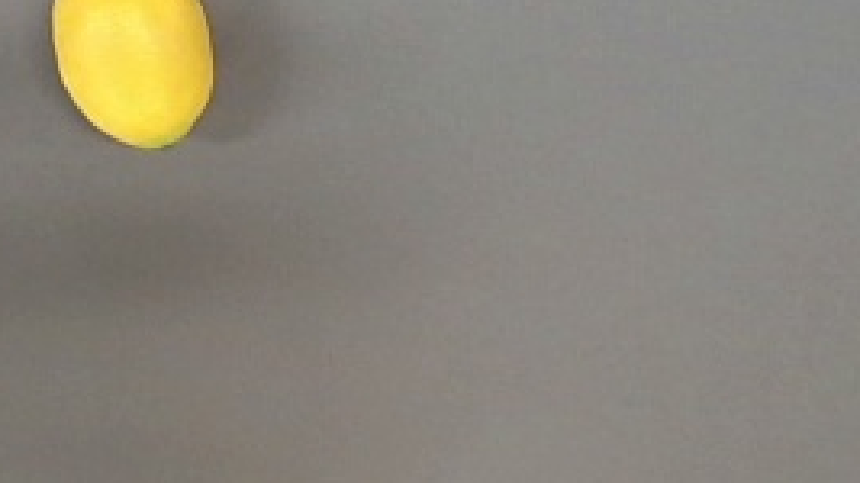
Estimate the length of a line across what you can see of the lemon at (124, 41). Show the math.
Actual span ≈ 6.5 cm
Endpoints: (56, 41), (210, 41)
Apparent span = 210 - 56 = 154 px
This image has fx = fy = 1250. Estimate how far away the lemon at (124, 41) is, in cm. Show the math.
Depth = focal length * actual span / apparent span = 1250 * 6.5 / 154 = 52.8 cm
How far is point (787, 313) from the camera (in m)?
0.589
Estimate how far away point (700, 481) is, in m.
0.606
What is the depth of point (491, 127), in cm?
57.6
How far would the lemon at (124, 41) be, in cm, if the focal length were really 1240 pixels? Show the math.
Depth = focal length * actual span / apparent span = 1240 * 6.5 / 154 = 52.3 cm
